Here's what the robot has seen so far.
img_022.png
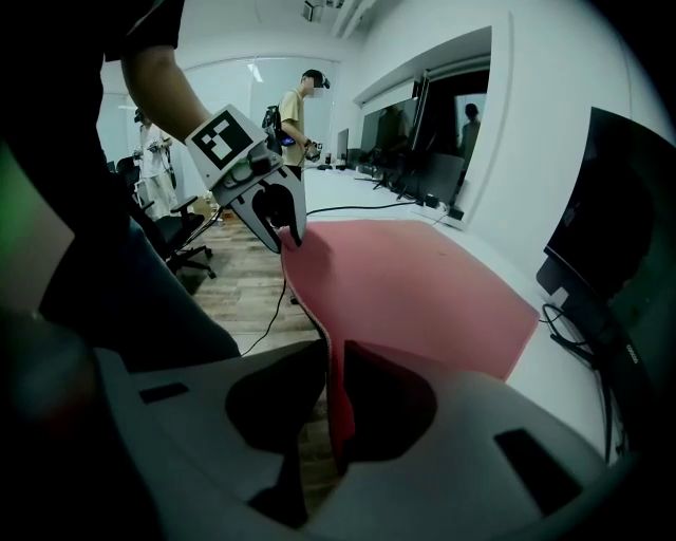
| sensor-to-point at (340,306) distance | 17 cm |
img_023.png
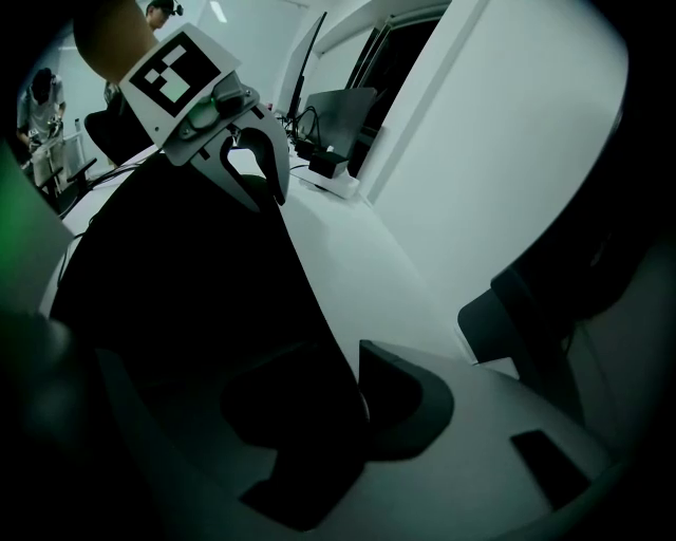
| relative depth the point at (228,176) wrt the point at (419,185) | -19 cm |
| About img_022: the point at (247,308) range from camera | 100 cm |
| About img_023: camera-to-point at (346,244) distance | 22 cm |
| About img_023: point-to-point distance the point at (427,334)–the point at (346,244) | 16 cm |
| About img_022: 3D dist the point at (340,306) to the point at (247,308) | 107 cm |
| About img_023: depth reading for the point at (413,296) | 20 cm |
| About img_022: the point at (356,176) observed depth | 112 cm |
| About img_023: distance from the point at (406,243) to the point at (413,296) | 19 cm |
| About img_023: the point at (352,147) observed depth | 37 cm |
